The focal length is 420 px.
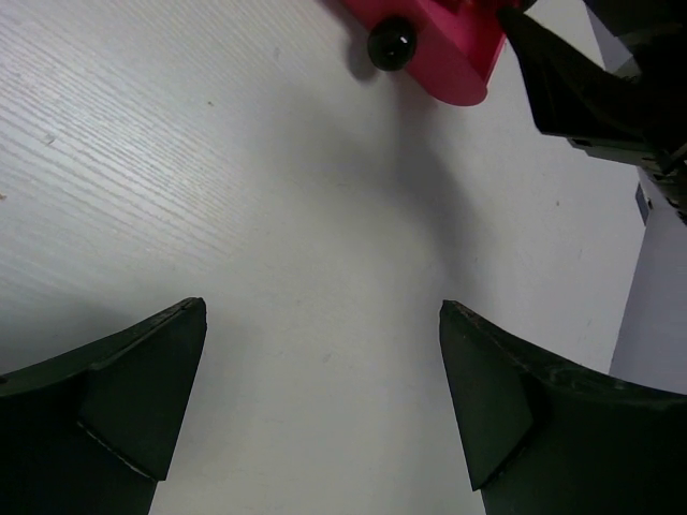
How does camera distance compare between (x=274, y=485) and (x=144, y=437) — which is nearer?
(x=144, y=437)

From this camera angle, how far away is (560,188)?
50.7 cm

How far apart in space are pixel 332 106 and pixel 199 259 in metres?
0.13

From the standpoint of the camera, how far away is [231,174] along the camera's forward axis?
22.6cm

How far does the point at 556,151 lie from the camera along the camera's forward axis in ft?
1.60

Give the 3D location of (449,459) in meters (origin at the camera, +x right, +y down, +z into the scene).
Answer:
(0.110, 0.192, 0.405)

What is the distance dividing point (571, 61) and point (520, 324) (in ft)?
1.07

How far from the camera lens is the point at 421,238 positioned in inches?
13.34

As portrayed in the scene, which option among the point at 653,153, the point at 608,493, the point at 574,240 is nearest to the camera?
the point at 608,493

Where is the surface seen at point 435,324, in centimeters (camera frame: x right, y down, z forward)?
(8.6, 5.4, 36.4)

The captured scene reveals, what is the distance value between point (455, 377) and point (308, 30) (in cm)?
21.6

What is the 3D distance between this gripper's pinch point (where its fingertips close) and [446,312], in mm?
43

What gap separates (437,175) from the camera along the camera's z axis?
344 millimetres

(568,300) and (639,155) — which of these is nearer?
(639,155)

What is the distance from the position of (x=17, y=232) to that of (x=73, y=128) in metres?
0.05

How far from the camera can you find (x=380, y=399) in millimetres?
327

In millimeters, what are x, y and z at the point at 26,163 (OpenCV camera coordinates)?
(-124, -39, 168)

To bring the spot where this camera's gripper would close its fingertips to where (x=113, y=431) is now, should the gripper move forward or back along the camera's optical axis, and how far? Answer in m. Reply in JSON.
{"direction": "back", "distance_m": 0.060}

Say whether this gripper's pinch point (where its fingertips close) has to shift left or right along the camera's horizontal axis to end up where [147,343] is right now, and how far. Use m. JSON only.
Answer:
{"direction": "left", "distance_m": 0.042}

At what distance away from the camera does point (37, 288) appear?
17.4cm

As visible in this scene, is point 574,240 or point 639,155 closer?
point 639,155

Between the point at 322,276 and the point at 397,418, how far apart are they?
151 millimetres

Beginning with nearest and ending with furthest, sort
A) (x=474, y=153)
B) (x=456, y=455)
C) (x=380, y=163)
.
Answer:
(x=380, y=163) < (x=474, y=153) < (x=456, y=455)

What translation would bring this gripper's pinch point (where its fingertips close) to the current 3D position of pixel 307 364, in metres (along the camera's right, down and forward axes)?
(-0.013, 0.050, 0.125)

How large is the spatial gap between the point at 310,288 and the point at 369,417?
122 millimetres

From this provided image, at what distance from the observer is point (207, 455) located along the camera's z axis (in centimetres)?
23.4

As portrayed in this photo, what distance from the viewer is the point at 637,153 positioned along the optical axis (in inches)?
7.66
